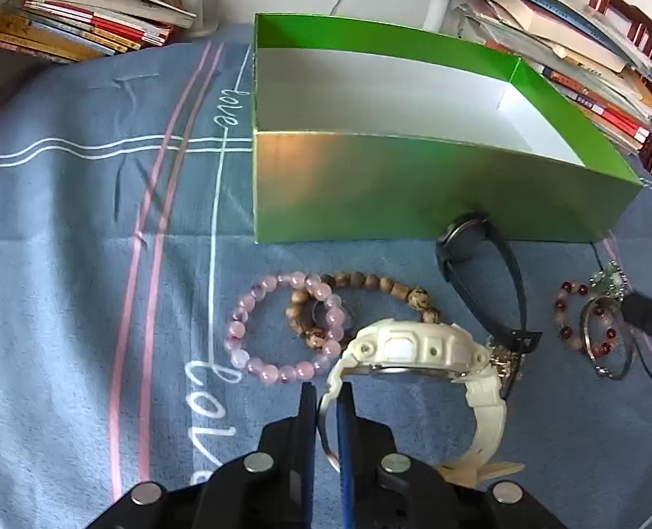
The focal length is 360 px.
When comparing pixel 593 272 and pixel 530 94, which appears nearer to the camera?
pixel 593 272

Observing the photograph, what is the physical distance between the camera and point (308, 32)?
0.895ft

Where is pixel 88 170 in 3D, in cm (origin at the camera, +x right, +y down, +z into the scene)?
(-17.5, -7.4, 22.1)

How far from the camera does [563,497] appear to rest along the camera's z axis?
128 mm

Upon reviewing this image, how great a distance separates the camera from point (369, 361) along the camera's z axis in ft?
0.357

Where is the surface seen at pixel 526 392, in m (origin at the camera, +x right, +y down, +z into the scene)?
(0.108, 0.066, 0.165)

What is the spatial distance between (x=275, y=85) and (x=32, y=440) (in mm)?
327

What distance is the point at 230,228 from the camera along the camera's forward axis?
20.3 cm

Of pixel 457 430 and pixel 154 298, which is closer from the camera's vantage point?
pixel 457 430

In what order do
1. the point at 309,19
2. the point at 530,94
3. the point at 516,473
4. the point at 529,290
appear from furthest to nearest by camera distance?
1. the point at 530,94
2. the point at 309,19
3. the point at 529,290
4. the point at 516,473

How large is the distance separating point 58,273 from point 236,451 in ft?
0.465

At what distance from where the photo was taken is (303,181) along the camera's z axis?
0.163 m

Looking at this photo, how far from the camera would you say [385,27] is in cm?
27.5

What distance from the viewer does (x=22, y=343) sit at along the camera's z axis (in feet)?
0.464

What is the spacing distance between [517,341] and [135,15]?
486mm

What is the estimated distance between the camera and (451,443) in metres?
0.145

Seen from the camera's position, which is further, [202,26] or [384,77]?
[202,26]

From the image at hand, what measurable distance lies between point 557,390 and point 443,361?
121 mm

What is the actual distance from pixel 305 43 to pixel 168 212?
0.199 metres

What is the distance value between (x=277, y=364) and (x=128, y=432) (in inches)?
2.97

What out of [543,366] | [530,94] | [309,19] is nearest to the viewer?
[543,366]

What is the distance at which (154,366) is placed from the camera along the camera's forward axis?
0.149 metres

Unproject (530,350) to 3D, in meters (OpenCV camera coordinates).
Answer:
(0.106, 0.042, 0.163)
